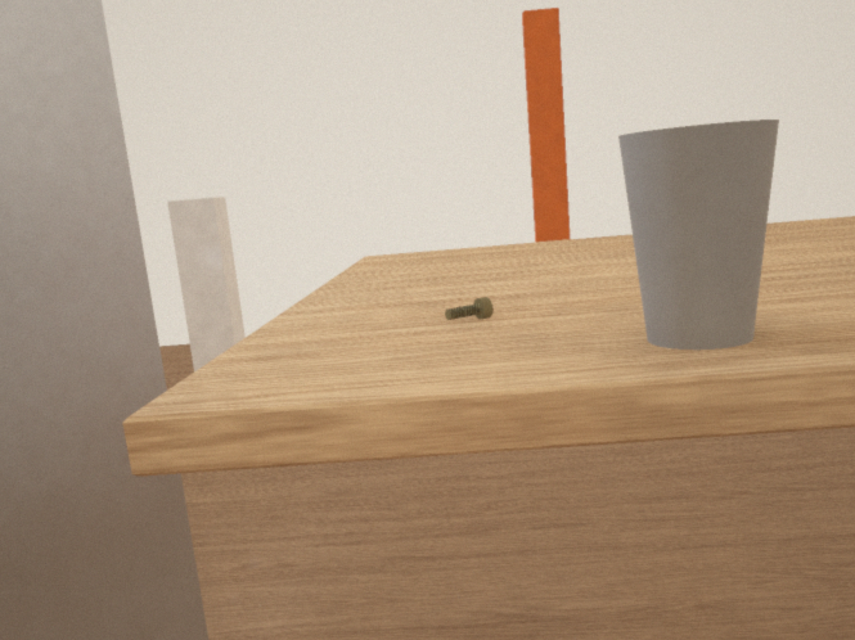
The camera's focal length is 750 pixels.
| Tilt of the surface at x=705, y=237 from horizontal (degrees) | 84 |
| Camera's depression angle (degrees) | 10 |
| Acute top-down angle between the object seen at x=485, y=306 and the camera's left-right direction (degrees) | 29 |
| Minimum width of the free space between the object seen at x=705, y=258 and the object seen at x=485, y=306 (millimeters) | 127 |
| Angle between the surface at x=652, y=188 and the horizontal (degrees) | 84 |
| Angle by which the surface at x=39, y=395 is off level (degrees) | 90 |
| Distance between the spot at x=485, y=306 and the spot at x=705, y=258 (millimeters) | 182 |
